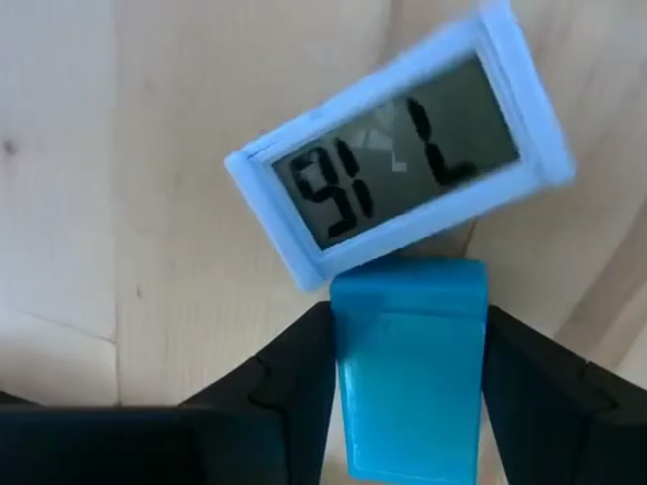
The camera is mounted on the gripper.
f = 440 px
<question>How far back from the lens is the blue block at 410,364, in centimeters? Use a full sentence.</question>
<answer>The distance between the lens and the blue block at 410,364 is 9.4cm.</answer>
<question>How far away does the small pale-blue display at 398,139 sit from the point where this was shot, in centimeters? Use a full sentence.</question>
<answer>From the lens, the small pale-blue display at 398,139 is about 8.1cm away.</answer>
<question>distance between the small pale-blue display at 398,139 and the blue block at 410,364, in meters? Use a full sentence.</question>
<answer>A straight line from the small pale-blue display at 398,139 to the blue block at 410,364 would be 0.048m long.</answer>
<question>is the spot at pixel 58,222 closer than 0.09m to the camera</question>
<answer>No.</answer>
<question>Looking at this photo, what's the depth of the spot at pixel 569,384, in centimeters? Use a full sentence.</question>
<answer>The camera is separated from the spot at pixel 569,384 by 6.2cm.</answer>
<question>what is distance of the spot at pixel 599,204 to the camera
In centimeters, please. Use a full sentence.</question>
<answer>The z-distance from the camera to the spot at pixel 599,204 is 9.0cm.</answer>
